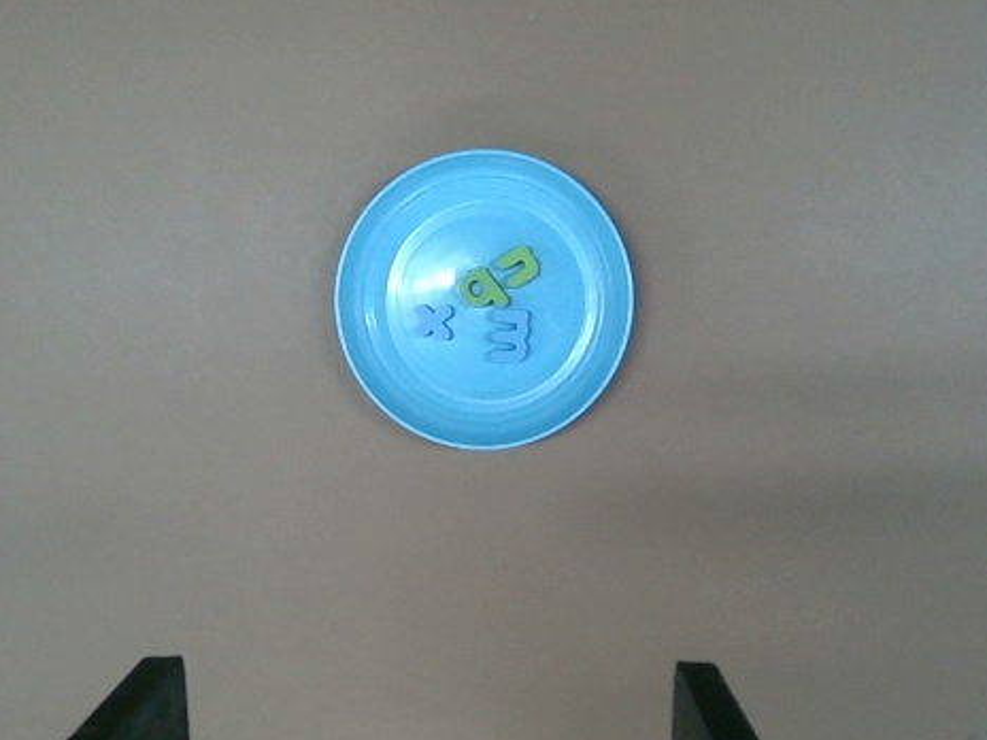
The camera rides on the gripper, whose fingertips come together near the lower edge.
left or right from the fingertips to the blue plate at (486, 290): Right.
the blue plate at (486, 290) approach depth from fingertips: 16 inches.
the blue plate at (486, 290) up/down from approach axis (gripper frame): 4 inches up.
